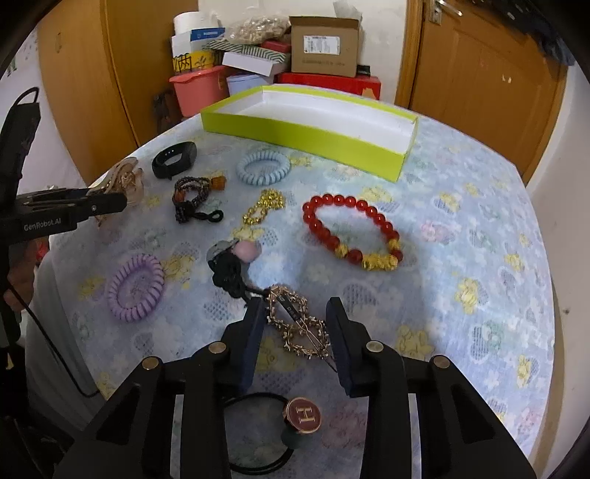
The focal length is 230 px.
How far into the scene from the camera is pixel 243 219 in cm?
17.2

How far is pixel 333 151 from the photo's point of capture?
0.212m

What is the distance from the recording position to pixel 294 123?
0.211 m

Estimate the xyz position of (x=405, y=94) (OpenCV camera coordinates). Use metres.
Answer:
(0.479, -0.657, 0.722)

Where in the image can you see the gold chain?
(264,208)

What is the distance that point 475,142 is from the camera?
0.301m

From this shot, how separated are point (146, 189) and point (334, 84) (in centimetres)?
78.1

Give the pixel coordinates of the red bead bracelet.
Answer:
(350, 228)

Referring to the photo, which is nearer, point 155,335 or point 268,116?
point 155,335

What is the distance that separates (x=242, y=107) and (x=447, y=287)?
0.383 meters

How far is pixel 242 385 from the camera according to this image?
6.3 cm

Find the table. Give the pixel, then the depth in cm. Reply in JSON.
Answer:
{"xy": [461, 221], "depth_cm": 17.0}

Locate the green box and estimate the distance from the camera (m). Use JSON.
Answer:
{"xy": [295, 133], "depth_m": 0.219}

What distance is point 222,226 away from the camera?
167 millimetres

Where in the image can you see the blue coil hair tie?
(263, 168)

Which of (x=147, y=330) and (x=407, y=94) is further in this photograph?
(x=407, y=94)

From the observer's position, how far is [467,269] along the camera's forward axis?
5.48 inches

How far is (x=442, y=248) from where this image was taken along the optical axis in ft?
0.499

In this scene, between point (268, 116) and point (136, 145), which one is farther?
point (136, 145)

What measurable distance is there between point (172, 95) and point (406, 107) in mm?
1012

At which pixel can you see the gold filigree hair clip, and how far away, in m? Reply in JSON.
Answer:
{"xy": [299, 321], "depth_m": 0.122}

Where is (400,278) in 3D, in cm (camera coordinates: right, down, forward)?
(7.1, 2.1, 13.8)

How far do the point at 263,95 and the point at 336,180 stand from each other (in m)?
0.279
